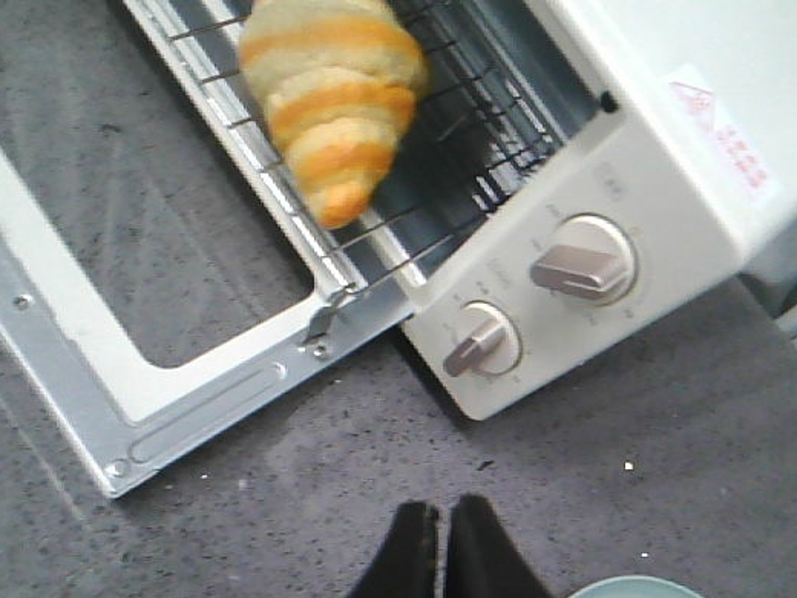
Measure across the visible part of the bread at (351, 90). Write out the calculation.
True size ≈ 7.6 cm
Edge pixels: (266, 128), (423, 59)
Size in the image = √((423 - 266)² + (128 - 59)²) = 171 px
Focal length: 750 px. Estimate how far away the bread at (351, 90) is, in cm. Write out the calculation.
Depth = focal length × true size / size in the image = 750 × 7.6 / 171 = 33.3 cm
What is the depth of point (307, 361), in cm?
34.6
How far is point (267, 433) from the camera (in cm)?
36.4
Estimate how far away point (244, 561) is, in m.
0.335
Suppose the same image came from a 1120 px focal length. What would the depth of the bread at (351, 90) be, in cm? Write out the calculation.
Depth = focal length × true size / size in the image = 1120 × 7.6 / 171 = 49.8 cm
